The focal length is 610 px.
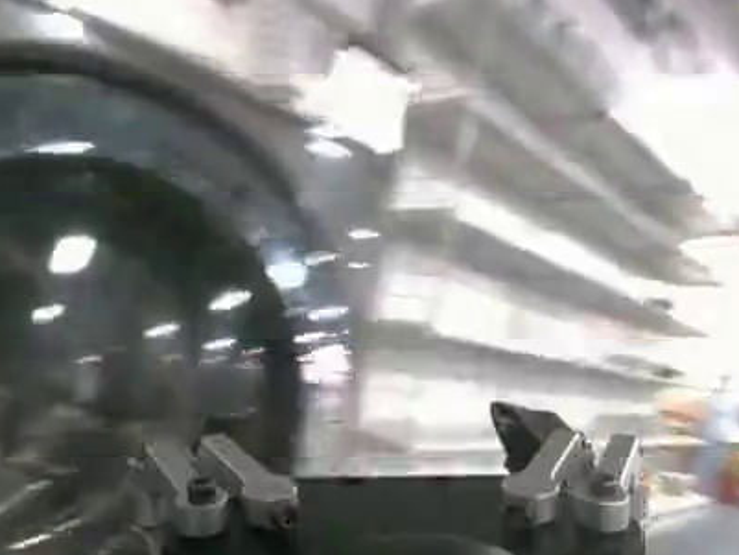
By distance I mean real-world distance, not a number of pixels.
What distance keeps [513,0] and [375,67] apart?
2031 mm

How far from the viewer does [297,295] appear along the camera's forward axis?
2.036 feet

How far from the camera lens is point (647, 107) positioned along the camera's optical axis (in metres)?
3.453

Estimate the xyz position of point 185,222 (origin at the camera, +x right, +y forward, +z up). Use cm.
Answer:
(-16.8, 55.1, 5.0)

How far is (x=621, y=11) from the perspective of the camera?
3.138 m

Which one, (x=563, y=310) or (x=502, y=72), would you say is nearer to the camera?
(x=502, y=72)

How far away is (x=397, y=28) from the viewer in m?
1.872

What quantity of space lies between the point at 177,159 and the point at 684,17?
4139mm

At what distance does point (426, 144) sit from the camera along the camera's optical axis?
1.853 meters

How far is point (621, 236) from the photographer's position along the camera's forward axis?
2925 millimetres

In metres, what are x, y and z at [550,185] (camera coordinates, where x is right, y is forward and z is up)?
(0.671, 2.286, 0.342)

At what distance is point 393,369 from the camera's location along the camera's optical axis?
6.306 ft

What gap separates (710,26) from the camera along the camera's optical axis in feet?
13.494

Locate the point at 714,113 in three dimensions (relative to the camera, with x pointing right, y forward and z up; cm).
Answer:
(234.4, 417.7, 111.5)

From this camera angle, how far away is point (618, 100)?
3.174 metres

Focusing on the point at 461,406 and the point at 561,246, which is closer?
the point at 461,406

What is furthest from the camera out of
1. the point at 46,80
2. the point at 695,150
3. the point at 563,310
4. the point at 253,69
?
the point at 695,150

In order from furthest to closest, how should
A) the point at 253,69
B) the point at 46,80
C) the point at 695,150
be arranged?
the point at 695,150 > the point at 253,69 > the point at 46,80

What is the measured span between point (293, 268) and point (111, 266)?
172 millimetres

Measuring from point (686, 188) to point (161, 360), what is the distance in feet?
10.453

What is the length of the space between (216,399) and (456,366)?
1.644 metres

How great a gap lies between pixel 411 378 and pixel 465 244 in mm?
466
